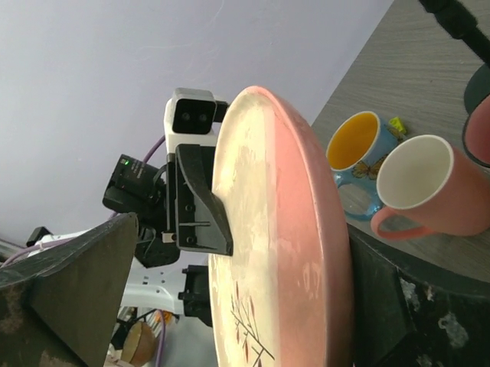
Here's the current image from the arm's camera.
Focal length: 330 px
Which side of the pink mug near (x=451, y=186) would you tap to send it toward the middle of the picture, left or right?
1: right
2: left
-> 1
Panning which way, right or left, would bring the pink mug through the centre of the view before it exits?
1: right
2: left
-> 1
